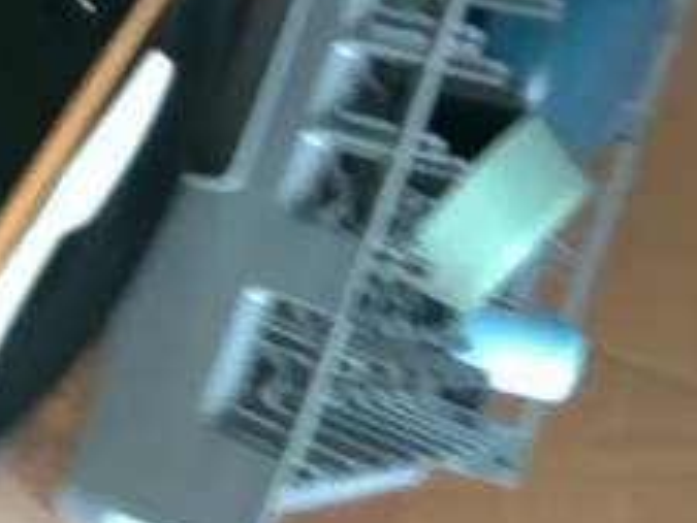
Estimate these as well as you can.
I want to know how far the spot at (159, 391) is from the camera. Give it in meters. about 0.43 m
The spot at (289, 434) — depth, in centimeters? about 41 cm
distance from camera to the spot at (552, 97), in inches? about 24 in
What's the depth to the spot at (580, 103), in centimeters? about 63 cm
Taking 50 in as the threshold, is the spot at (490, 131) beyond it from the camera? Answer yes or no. no
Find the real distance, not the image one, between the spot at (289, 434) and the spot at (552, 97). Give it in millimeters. about 290 mm
